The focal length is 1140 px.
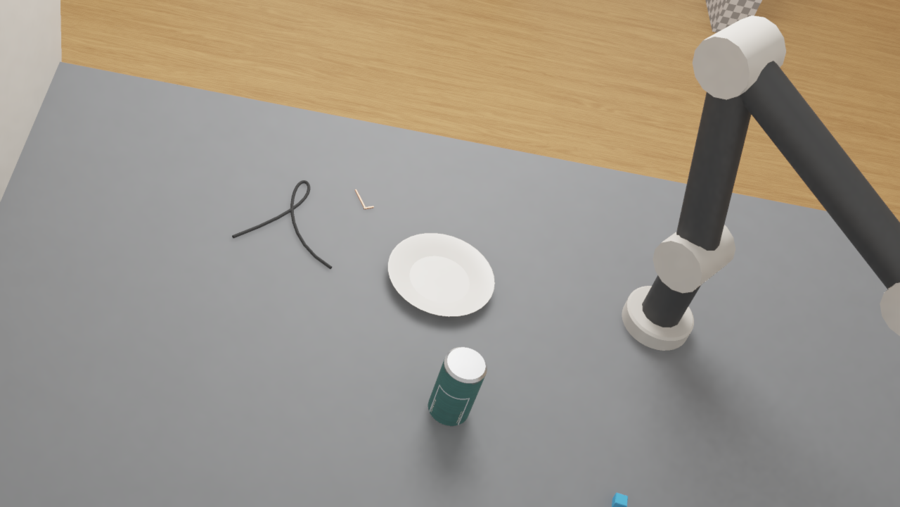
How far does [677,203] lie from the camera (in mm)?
2239

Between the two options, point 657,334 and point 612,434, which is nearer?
point 612,434

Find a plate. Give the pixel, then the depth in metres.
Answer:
(441, 274), 1.963 metres

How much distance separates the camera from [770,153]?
3.781 metres

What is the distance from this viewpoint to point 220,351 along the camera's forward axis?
5.763 ft

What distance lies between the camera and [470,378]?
167.7cm

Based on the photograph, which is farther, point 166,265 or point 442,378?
point 166,265

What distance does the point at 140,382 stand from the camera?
5.534 feet

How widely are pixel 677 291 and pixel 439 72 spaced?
1.951m

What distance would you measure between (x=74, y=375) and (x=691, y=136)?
99.67 inches

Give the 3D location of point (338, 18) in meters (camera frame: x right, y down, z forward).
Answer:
(-0.364, -0.766, 3.734)

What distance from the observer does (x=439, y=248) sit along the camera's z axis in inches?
78.59

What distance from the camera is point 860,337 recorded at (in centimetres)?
210.5

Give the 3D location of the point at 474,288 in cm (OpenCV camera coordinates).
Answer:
(4.2, 6.0, 195.5)

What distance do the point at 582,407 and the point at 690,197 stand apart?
14.85 inches

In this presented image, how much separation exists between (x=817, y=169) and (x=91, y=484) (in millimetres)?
1108

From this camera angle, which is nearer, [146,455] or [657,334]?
[146,455]

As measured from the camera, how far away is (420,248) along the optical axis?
1.985 m
